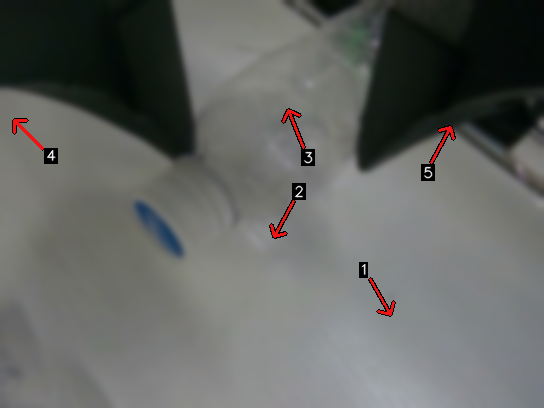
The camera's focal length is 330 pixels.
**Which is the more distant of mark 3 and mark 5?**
mark 3

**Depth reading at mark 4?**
approximately 16.1 centimeters

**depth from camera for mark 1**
approximately 14.5 centimeters

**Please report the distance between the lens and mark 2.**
approximately 15.5 centimeters

